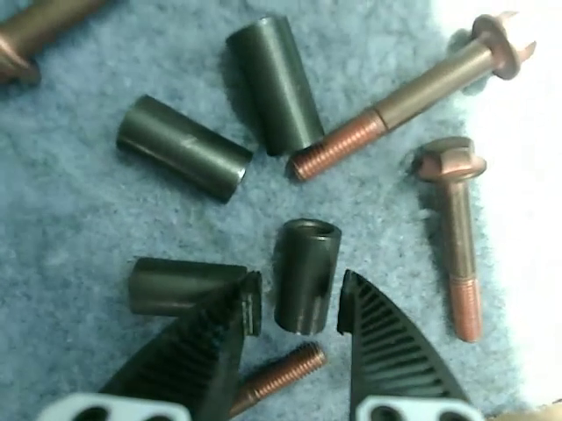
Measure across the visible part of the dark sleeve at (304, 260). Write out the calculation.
Actual size ≈ 3.7 cm
Opposite edges: (292, 333), (312, 220)
Apparent size = √((312 - 292)² + (333 - 220)²) = 115 px
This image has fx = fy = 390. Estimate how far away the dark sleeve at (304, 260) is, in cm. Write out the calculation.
Depth = focal length × actual size / apparent size = 390 × 3.7 / 115 = 12.5 cm
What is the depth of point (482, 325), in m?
0.149
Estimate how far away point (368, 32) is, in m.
0.115
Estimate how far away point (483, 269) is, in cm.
14.2
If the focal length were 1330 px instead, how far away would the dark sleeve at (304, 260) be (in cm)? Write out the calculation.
Depth = focal length × actual size / apparent size = 1330 × 3.7 / 115 = 42.8 cm
